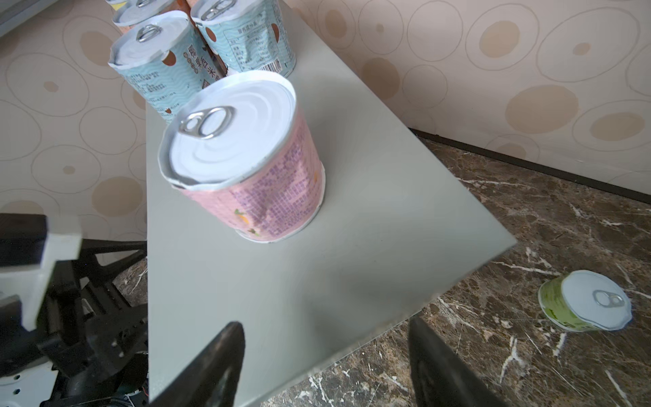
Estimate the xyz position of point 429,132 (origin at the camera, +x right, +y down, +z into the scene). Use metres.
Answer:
(0.283, -0.173, 0.619)

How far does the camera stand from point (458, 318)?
400 millimetres

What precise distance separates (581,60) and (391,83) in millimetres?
329

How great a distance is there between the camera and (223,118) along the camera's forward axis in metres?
0.117

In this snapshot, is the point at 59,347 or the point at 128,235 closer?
the point at 59,347

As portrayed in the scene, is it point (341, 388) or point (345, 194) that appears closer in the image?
point (345, 194)

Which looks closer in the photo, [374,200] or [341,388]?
[374,200]

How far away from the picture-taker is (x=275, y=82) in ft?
0.398

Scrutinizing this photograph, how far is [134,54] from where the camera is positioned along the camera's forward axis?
188 millimetres

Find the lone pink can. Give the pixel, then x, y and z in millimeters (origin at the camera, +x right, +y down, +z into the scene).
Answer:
(242, 158), at (-36, -17, 100)

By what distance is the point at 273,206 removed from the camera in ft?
0.389

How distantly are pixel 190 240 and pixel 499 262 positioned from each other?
1.656ft

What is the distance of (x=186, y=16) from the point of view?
0.198 metres

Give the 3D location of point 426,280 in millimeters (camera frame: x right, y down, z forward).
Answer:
(53, 39, 119)

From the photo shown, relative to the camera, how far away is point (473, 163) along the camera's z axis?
52.7cm

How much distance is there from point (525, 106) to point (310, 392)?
0.646 meters

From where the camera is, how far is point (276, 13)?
19.5 cm

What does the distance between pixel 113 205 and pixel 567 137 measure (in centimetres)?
104.9
